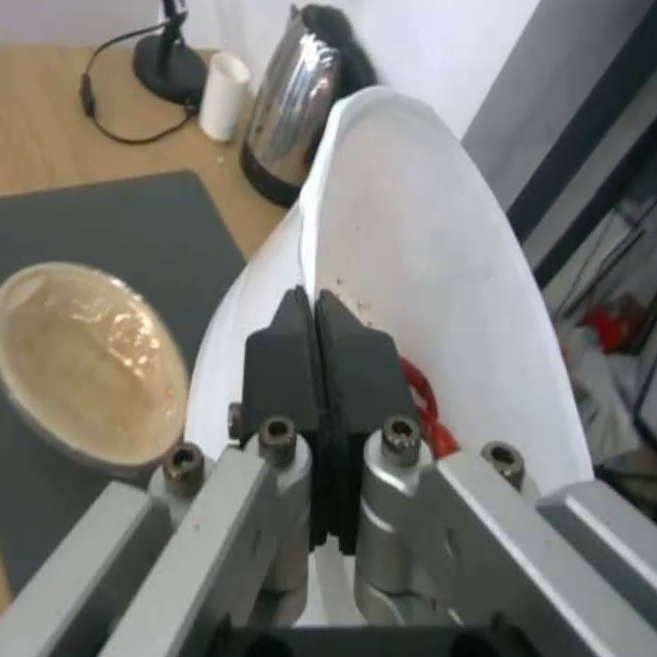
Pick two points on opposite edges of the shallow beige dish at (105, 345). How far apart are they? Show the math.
Real span ≈ 15.8 cm
Endpoints: (30, 422), (148, 303)
Apparent span = sqrt((148 - 30)^2 + (422 - 303)^2) = 168 px
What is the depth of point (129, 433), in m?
0.452
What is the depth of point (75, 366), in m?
0.482
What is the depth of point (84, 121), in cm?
72.3
